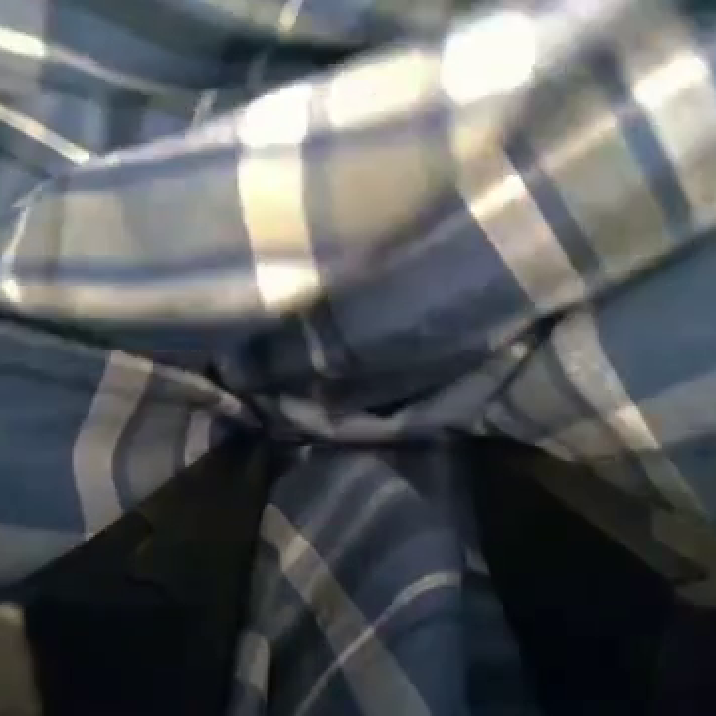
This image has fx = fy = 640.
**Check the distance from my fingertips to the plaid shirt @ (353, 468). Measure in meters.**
0.016 meters

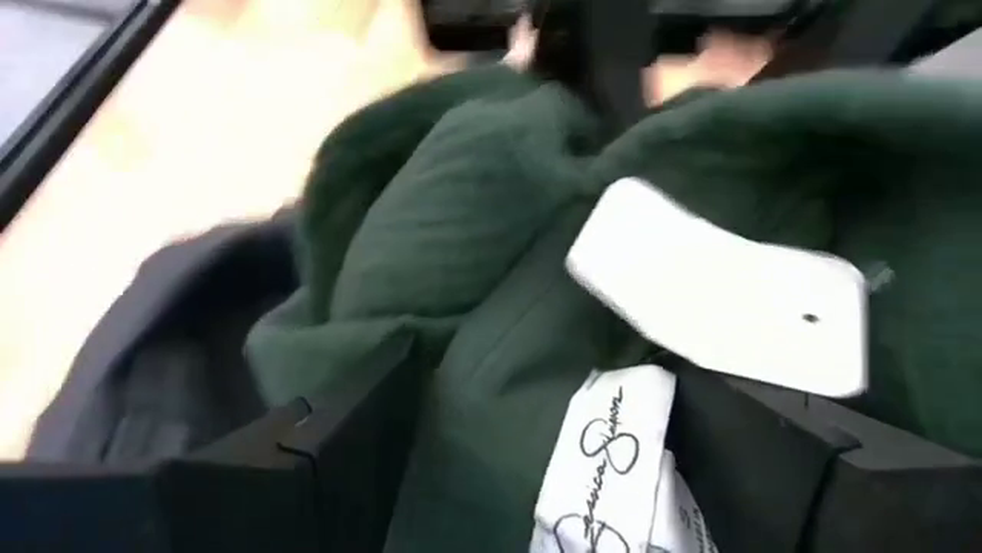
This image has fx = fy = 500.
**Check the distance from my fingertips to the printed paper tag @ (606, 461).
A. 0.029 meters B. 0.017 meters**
A. 0.029 meters

